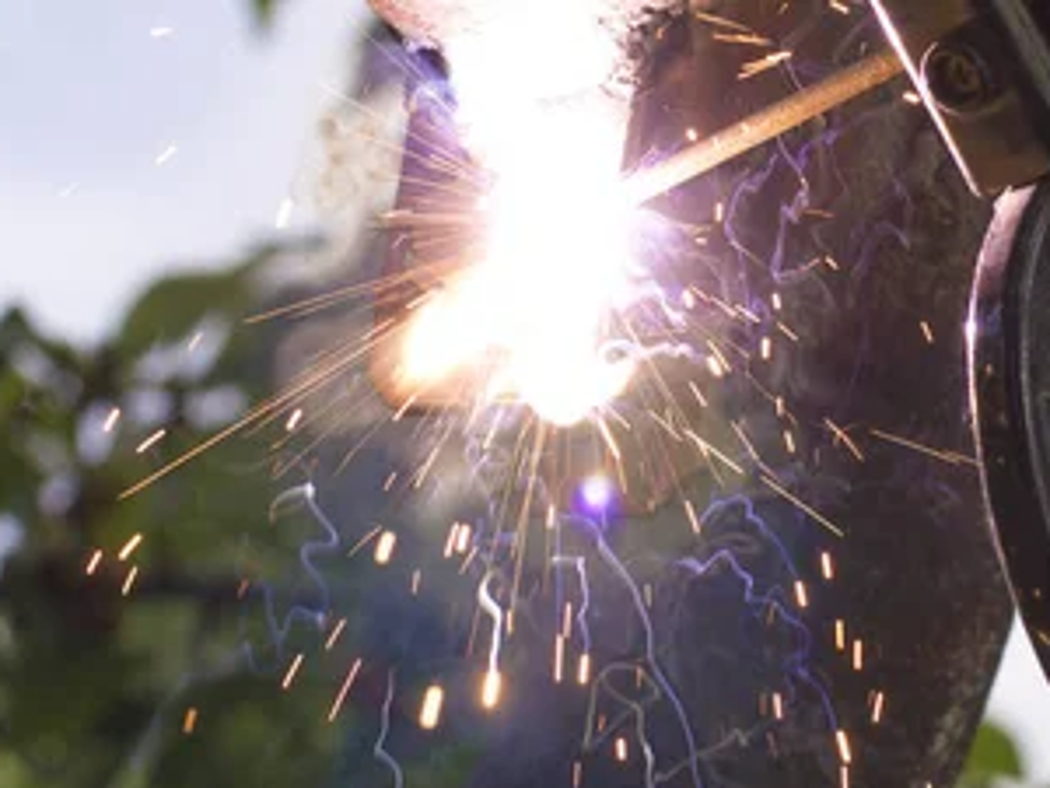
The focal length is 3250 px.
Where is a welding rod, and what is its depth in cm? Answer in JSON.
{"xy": [764, 127], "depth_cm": 57.1}
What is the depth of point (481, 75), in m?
0.60
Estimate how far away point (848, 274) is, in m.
0.60
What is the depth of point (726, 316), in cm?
62.0
